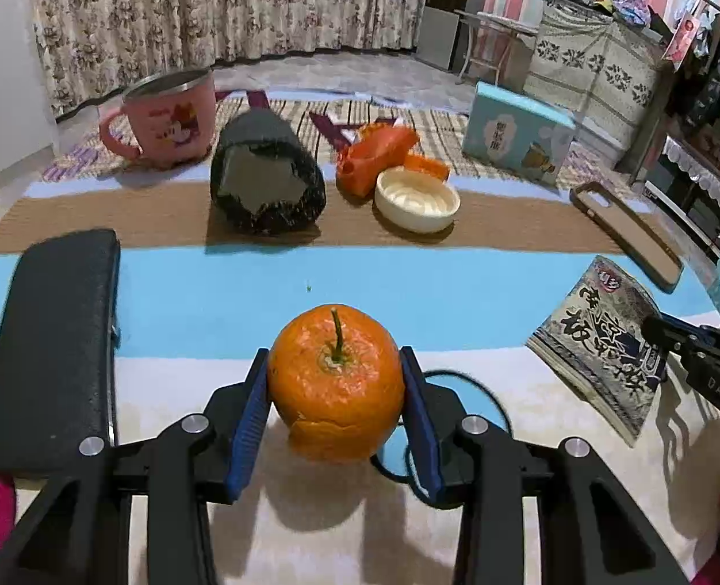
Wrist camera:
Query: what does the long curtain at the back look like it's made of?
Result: it looks like it's made of patterned fabric.
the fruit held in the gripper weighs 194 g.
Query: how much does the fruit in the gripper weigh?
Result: 194 g
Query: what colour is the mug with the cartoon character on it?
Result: the mug is pink.
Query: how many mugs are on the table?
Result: there's one mug.
Query: how far away is pixel [283, 493] from the camera in this shot
Result: 4.9 in
Query: What is the true 3D distance from pixel [399, 333] to the spot near [337, 382]?
Result: 3.8 in
Query: What's the depth of the spot near [337, 382] in this frame?
Result: 3.7 in
